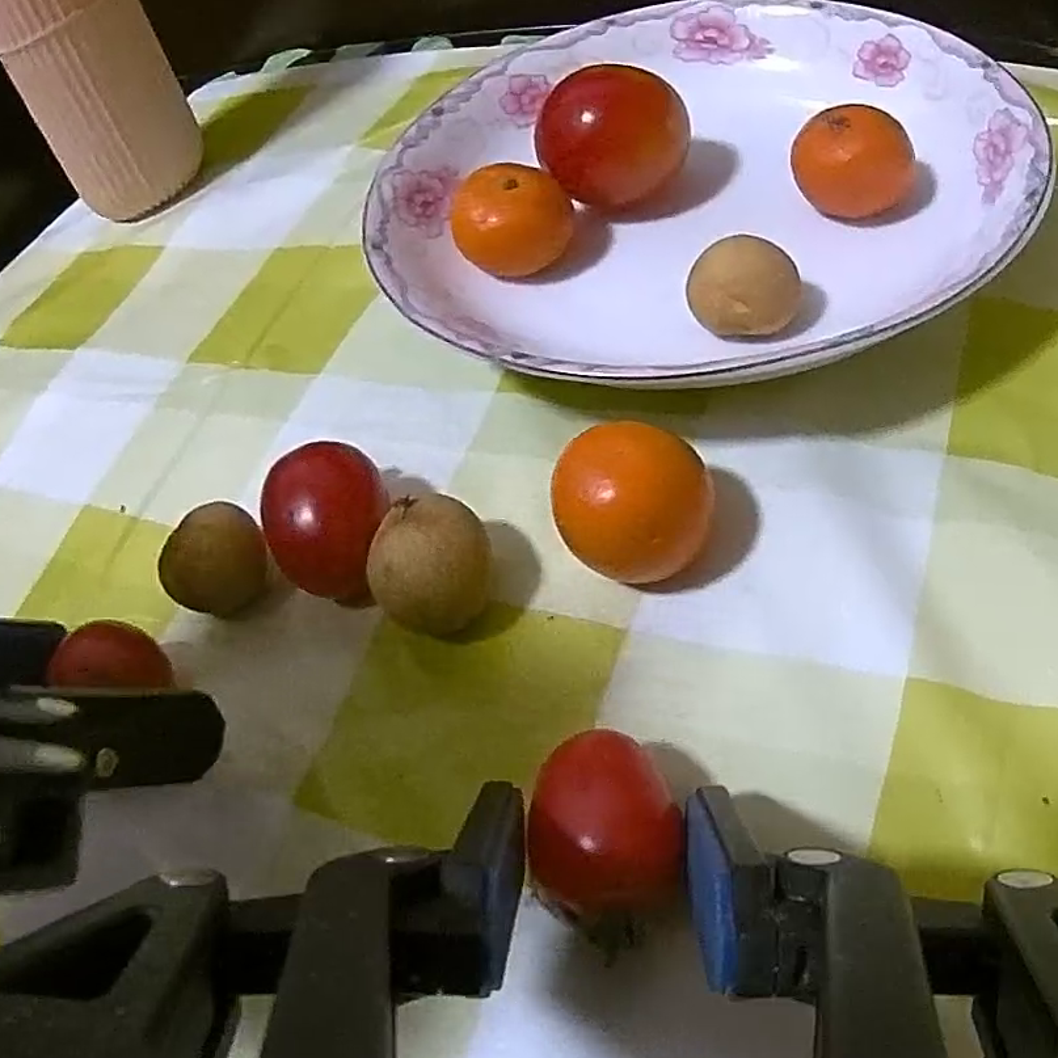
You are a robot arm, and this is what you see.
the orange near (631, 497) est. width	32 mm.
the orange near (631, 497) observed depth	186 mm.
farther from camera (the red tomato near (608, 137) vs the plate near (755, 66))	The plate.
